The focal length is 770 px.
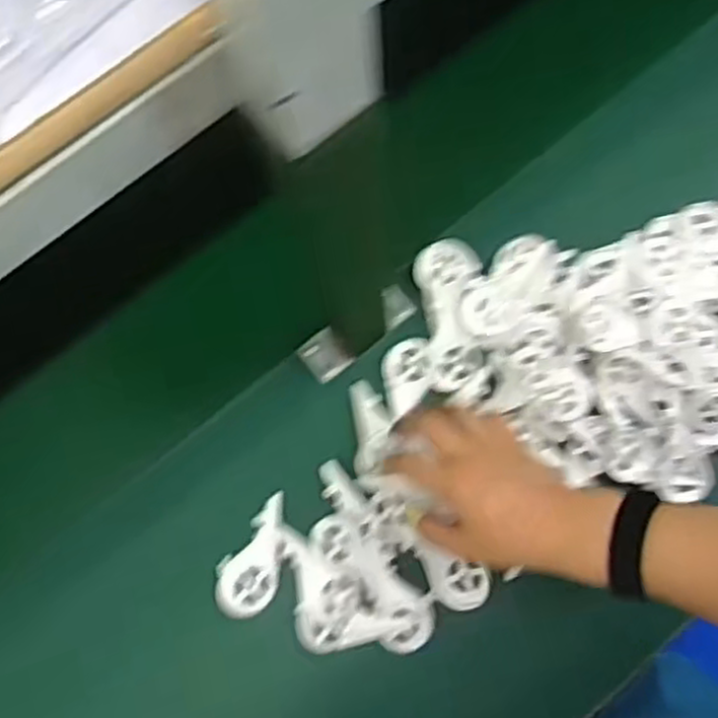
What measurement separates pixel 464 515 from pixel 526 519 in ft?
0.13

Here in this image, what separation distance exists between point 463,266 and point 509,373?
0.11m

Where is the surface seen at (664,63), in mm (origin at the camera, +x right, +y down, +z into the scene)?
(327, -316, 799)

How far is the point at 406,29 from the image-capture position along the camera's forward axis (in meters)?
0.78

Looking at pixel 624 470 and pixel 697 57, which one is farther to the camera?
pixel 697 57

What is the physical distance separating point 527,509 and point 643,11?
0.57m

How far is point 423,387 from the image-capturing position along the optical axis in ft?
2.23

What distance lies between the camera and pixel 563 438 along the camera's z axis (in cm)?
64.9

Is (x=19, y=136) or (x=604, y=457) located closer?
(x=19, y=136)

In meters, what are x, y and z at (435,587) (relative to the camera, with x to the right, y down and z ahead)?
(0.064, 0.188, 0.649)

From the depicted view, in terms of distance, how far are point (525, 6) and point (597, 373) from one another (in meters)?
0.39

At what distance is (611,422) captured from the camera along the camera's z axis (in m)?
0.64

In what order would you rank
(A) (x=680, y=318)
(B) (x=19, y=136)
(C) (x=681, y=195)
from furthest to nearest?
(C) (x=681, y=195)
(A) (x=680, y=318)
(B) (x=19, y=136)

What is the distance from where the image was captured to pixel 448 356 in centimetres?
68.8

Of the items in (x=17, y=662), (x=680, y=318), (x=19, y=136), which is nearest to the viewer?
(x=19, y=136)

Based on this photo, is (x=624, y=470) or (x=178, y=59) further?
(x=624, y=470)

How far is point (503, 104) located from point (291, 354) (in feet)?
1.26

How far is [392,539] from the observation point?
2.118 feet

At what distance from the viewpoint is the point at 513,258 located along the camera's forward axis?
66.6cm

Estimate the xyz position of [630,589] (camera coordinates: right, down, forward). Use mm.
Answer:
(165, 140, 473)

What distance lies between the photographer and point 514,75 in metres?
0.82

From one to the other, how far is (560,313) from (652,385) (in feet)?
0.33

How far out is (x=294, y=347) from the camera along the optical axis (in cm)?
69.8
